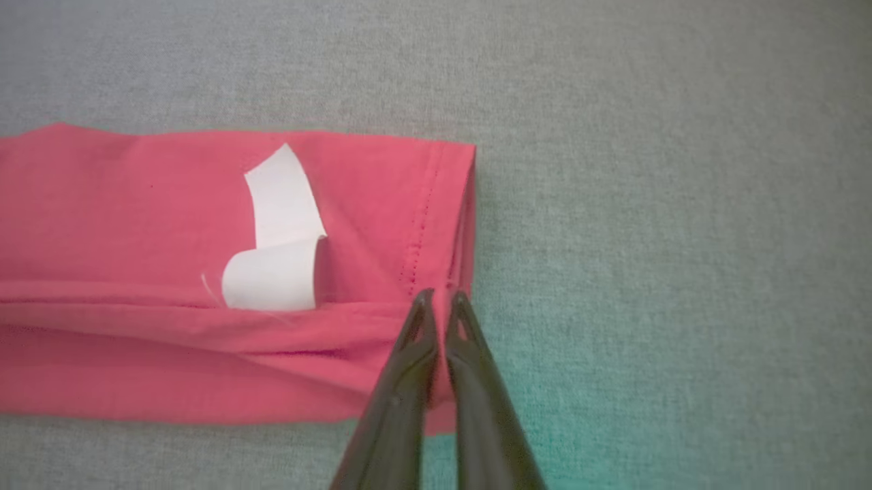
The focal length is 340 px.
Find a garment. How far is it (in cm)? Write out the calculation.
Position in the image: (137, 224)
Edges: (225, 423), (240, 132)
Span in pixels = sqrt((240 - 225)^2 + (423 - 132)^2) = 291 px
Physical span: about 11.9 cm
Distance from the camera = focal length * physical span / span in pixels = 340 * 11.9 / 291 = 13.9 cm
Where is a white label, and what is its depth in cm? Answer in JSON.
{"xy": [279, 239], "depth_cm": 12.5}
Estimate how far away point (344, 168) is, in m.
0.136
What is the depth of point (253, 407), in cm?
11.6
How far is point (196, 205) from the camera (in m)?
0.135
